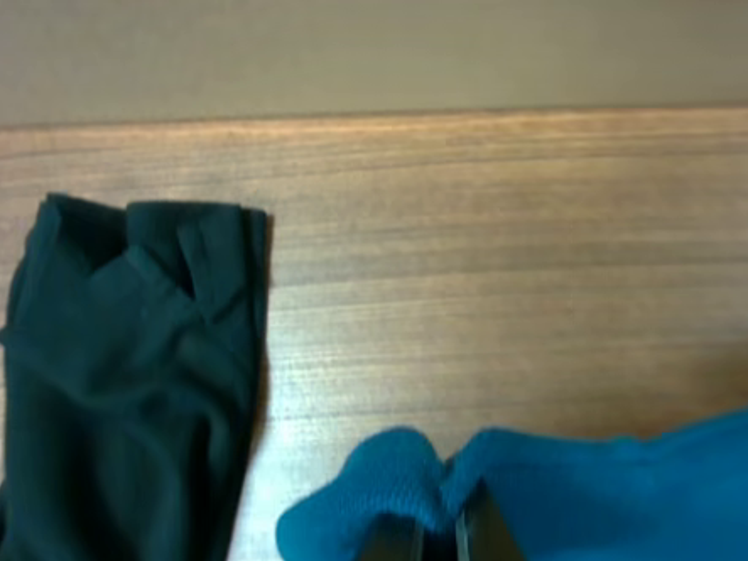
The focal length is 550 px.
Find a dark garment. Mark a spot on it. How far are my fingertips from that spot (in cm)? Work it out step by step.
Where the fingertips would meet: pixel (441, 499), depth ~ 9.5 cm
Dark garment: pixel (129, 337), depth ~ 26.7 cm
Forward = object depth - fingertip depth = 26.7 - 9.5 = 17.2 cm
Right of the fingertips ~ -15.5 cm
Down from the fingertips ~ -1.8 cm
Total distance = sqrt(forward**2 + right**2 + down**2) = sqrt(17.2**2 + (-15.5)**2 + (-1.8)**2) = 23.2 cm
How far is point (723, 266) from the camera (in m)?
0.290
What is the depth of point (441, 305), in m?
0.295
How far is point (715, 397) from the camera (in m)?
0.275
